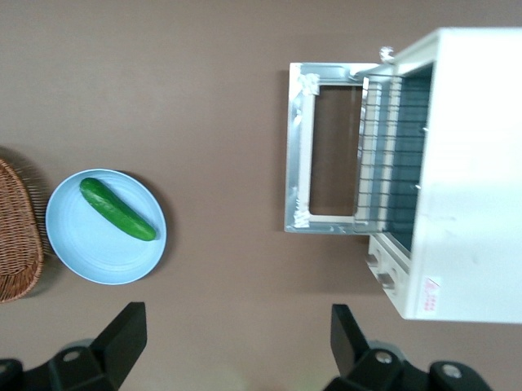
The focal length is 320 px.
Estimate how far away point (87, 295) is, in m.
0.637
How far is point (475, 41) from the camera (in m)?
0.336
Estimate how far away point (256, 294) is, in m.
0.631
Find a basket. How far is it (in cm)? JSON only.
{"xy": [15, 237], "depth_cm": 59.2}
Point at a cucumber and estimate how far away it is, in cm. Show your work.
Pixel: (116, 209)
Edge pixels: (81, 181), (149, 240)
Span in the image = √((149 − 81)² + (240 − 181)²) = 90 px
Real span ≈ 15.7 cm
Depth = focal length × real span ÷ span in the image = 320 × 15.7 ÷ 90 = 55.8 cm
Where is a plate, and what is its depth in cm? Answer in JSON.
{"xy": [97, 252], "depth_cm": 60.8}
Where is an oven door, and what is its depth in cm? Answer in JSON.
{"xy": [298, 150], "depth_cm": 53.7}
